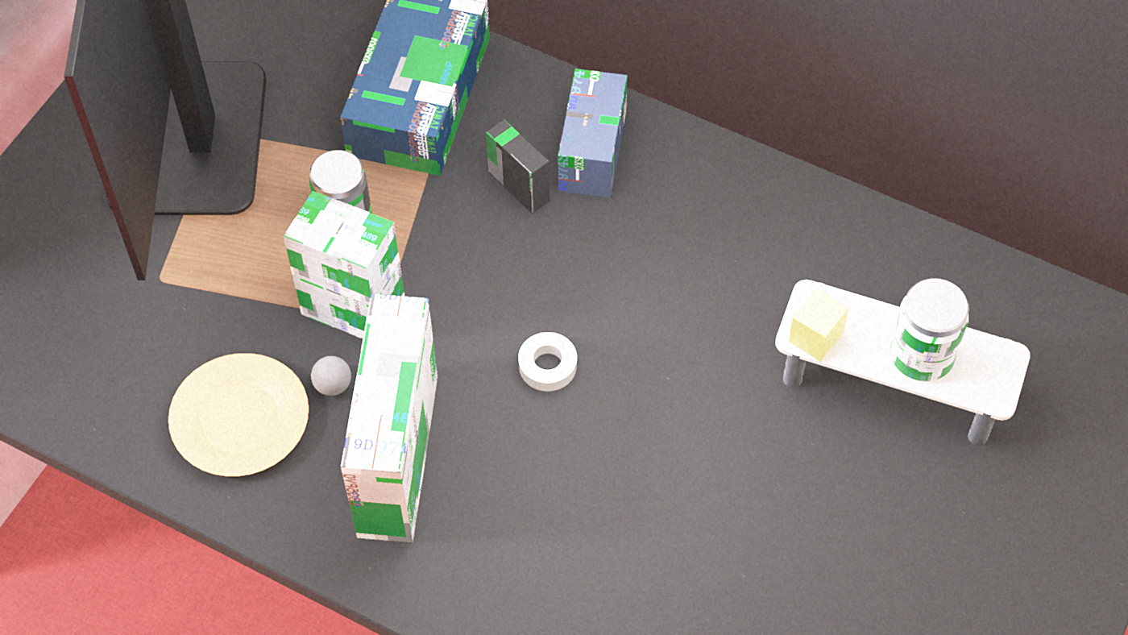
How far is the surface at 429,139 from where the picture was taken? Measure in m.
The depth is 2.17 m.
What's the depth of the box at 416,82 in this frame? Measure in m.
About 2.21 m from the camera.
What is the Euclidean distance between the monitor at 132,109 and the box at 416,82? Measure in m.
About 0.37 m, straight-line.
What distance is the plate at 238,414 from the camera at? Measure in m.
That's 2.07 m.
